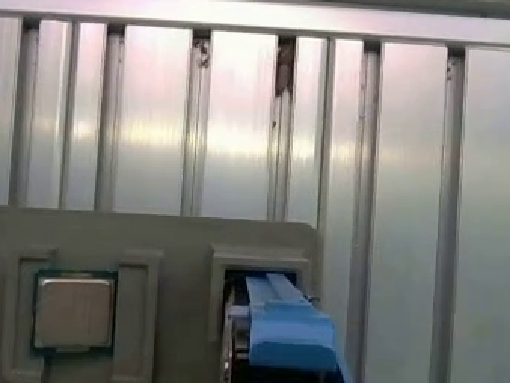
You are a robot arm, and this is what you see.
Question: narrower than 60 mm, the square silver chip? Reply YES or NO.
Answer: YES.

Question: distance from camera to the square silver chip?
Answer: Close to 255 mm.

